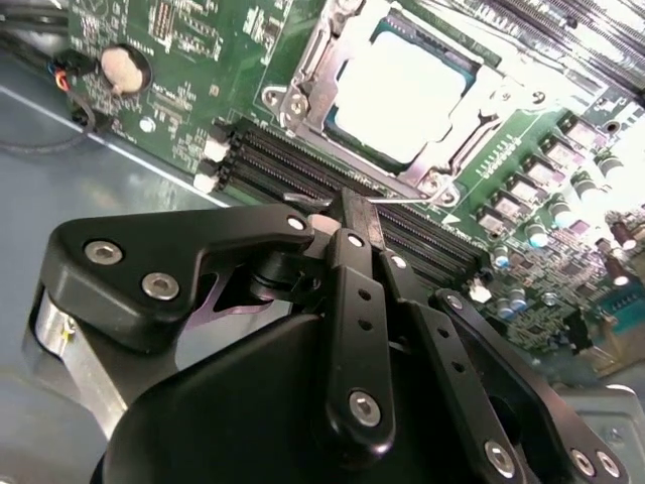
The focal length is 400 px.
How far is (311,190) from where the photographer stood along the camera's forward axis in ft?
0.669

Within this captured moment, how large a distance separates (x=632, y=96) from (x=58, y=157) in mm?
244

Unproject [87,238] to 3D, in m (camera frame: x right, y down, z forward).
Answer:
(-0.044, 0.000, 0.075)

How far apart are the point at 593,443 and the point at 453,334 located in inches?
1.46

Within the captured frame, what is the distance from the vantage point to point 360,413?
2.51 inches

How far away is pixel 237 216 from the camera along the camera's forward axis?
0.106 m

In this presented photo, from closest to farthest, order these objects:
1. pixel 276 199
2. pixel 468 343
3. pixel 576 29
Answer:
pixel 468 343 → pixel 576 29 → pixel 276 199

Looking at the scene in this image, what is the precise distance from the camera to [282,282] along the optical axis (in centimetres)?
11.3

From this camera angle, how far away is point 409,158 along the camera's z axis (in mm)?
176

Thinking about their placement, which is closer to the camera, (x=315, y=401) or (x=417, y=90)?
(x=315, y=401)

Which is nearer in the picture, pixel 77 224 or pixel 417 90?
pixel 77 224

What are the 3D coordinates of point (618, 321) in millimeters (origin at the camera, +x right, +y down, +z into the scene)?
(155, 43, 206)

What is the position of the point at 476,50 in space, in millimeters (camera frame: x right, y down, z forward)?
(58, -71, 149)

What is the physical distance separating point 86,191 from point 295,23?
12.0 cm

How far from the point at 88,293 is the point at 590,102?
0.586 ft

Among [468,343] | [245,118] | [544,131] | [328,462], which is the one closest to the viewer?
[328,462]

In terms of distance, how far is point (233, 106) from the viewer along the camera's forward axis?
187 millimetres

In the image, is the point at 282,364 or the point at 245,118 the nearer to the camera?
the point at 282,364

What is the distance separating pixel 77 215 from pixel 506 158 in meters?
0.190

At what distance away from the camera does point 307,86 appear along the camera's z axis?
16.7 cm

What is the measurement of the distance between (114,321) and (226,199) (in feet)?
0.501

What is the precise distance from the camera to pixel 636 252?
0.616 feet

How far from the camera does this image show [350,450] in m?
0.060
